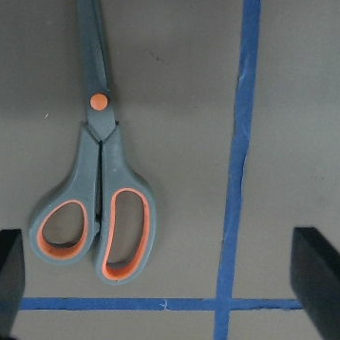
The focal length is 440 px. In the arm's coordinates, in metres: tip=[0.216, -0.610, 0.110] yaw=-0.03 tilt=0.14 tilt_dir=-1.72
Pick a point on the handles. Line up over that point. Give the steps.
Handles: at (109, 207)
Going straight down, the gripper lands at: (143, 164)
Gap right in the picture: about -0.020 m
Gap up in the picture: about -0.024 m
Picture right, in the arm's axes = (cos(yaw), sin(yaw)) = (cos(-0.03), sin(-0.03)) = (1.000, -0.030)
Picture up, in the arm's axes = (-sin(yaw), cos(yaw)) = (0.030, 1.000)
Move = gap right * picture right + gap up * picture up = -0.020 * (1.000, -0.030) + (-0.024) * (0.030, 1.000) = (-0.021, -0.023) m
Target = tip + move = (0.216, -0.610) + (-0.021, -0.023) = (0.195, -0.633) m
Distance to move = sqrt((-0.021)^2 + (-0.023)^2) = 0.031 m
Lined up before the move (within 0.02 m)? 0.031 >= 0.02, so no
